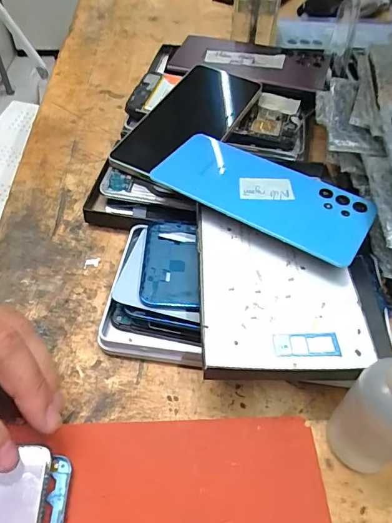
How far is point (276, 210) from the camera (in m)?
0.293
